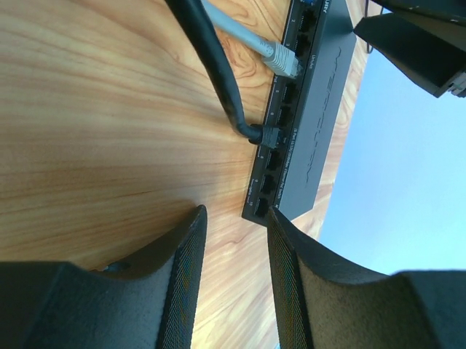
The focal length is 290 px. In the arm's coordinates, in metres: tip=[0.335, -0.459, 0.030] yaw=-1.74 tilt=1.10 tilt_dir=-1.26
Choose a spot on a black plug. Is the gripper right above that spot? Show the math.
Black plug: pixel (266, 135)
Where the gripper would land: (209, 206)
Gap right in the image ≈ 0.030 m
Gap up in the image ≈ 0.036 m
Image right, in the arm's axes = (cos(yaw), sin(yaw)) = (cos(-1.74), sin(-1.74)) = (-0.168, -0.986)
Image up, in the arm's axes = (-sin(yaw), cos(yaw)) = (0.986, -0.168)
Move = gap right * image right + gap up * image up = 0.030 * (-0.168, -0.986) + 0.036 * (0.986, -0.168) = (0.030, -0.036) m
Goal = tip + move = (0.335, -0.459) + (0.030, -0.036) = (0.365, -0.495) m
Length of the move = sqrt(0.030^2 + (-0.036)^2) = 0.047 m
Lined up (within 0.02 m)? 0.047 >= 0.02, so no
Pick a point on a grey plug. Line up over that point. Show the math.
Grey plug: pixel (280, 61)
Where the gripper would land: (209, 206)
Gap right in the image ≈ 0.046 m
Gap up in the image ≈ 0.073 m
Image right, in the arm's axes = (cos(yaw), sin(yaw)) = (cos(-1.74), sin(-1.74)) = (-0.168, -0.986)
Image up, in the arm's axes = (-sin(yaw), cos(yaw)) = (0.986, -0.168)
Move = gap right * image right + gap up * image up = 0.046 * (-0.168, -0.986) + 0.073 * (0.986, -0.168) = (0.064, -0.058) m
Goal = tip + move = (0.335, -0.459) + (0.064, -0.058) = (0.399, -0.517) m
Length of the move = sqrt(0.064^2 + (-0.058)^2) = 0.086 m
Lined up to begin with (within 0.02 m)? 0.086 >= 0.02, so no
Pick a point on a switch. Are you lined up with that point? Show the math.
Switch: pixel (320, 117)
Where the gripper would land: (209, 206)
Gap right in the image ≈ 0.104 m
Gap up in the image ≈ 0.032 m
Image right, in the arm's axes = (cos(yaw), sin(yaw)) = (cos(-1.74), sin(-1.74)) = (-0.168, -0.986)
Image up, in the arm's axes = (-sin(yaw), cos(yaw)) = (0.986, -0.168)
Move = gap right * image right + gap up * image up = 0.104 * (-0.168, -0.986) + 0.032 * (0.986, -0.168) = (0.014, -0.108) m
Goal = tip + move = (0.335, -0.459) + (0.014, -0.108) = (0.349, -0.567) m
Length of the move = sqrt(0.014^2 + (-0.108)^2) = 0.109 m
Lined up (within 0.02 m)? 0.109 >= 0.02, so no
